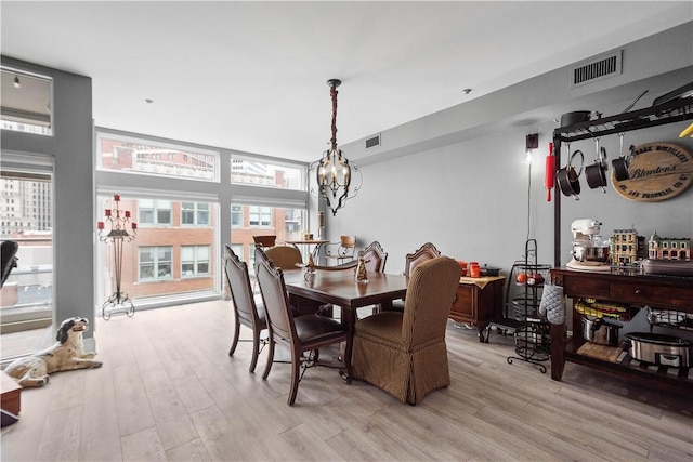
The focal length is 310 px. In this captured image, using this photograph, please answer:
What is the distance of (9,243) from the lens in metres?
1.76

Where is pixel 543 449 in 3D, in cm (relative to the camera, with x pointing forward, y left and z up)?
(168, -106, -118)

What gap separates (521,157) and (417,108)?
4.57 ft

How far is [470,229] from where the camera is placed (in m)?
4.20

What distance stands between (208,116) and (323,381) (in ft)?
11.8

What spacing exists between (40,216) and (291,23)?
119 inches

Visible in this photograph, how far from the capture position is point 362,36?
98.0 inches

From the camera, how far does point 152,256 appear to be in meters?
5.11

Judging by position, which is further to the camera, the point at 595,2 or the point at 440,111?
the point at 440,111

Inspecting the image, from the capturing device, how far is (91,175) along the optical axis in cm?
316

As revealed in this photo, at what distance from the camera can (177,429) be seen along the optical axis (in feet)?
6.15

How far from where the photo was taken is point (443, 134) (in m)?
4.06

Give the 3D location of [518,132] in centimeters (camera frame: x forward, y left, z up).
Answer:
(372, -205, 118)

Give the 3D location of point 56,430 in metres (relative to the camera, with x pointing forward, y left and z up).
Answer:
(1.87, 1.74, -1.20)

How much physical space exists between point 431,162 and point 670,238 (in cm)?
275

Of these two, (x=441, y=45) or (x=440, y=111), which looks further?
(x=440, y=111)

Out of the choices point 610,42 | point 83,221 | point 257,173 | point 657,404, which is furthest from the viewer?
point 257,173

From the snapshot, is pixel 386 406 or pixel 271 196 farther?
pixel 271 196

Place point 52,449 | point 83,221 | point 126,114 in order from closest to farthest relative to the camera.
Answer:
point 52,449 → point 83,221 → point 126,114

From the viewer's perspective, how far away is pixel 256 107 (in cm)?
390

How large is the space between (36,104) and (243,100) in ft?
6.30

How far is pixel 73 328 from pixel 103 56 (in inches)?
94.8

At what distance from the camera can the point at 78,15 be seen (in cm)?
225
